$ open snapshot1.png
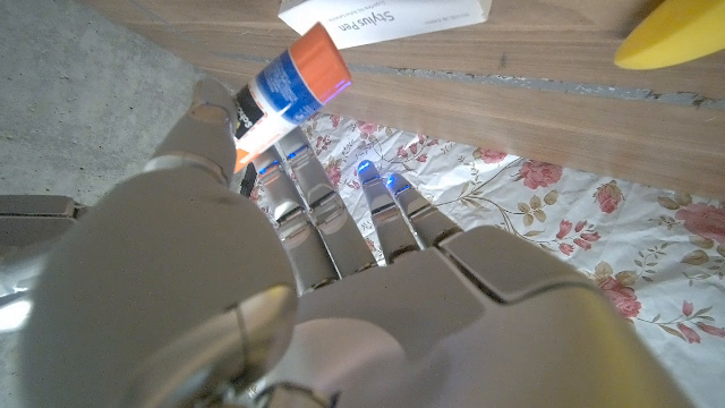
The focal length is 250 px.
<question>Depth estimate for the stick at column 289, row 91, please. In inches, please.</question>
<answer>Around 4.3 inches.</answer>
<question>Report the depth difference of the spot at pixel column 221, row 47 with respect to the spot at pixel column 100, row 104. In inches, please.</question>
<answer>About -3.7 inches.</answer>
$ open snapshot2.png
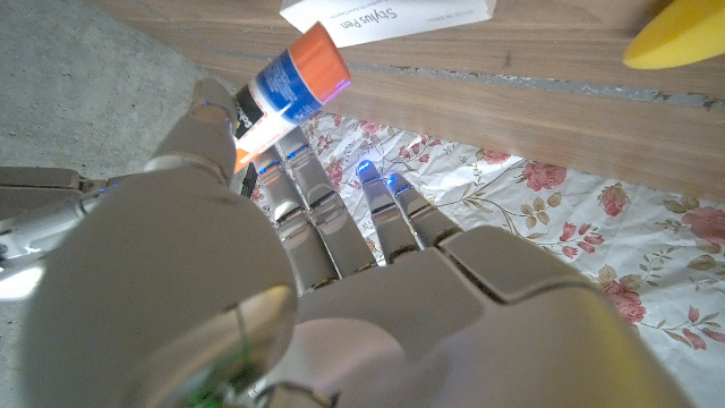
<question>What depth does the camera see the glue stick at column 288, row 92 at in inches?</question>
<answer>Estimated at 4.3 inches.</answer>
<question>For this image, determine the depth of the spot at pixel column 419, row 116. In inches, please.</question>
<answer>About 17.5 inches from the camera.</answer>
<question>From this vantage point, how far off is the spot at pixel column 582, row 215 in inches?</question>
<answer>16.1 inches from the camera.</answer>
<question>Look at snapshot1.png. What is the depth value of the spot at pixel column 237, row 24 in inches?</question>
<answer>The spot at pixel column 237, row 24 sits about 13.5 inches away.</answer>
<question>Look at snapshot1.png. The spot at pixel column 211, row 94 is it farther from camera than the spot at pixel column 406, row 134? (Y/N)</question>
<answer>N</answer>
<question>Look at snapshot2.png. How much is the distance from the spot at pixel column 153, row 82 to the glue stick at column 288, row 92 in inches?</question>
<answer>Straight line: 28.2 inches.</answer>
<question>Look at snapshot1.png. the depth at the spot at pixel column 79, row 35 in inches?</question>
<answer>I'd say 19.6 inches.</answer>
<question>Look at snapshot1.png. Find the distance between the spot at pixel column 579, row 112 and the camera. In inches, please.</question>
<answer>Around 10.3 inches.</answer>
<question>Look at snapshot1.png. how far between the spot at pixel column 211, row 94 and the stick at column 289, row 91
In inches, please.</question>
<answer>I'd say 1.2 inches.</answer>
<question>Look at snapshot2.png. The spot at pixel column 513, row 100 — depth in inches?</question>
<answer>Maybe 11.0 inches.</answer>
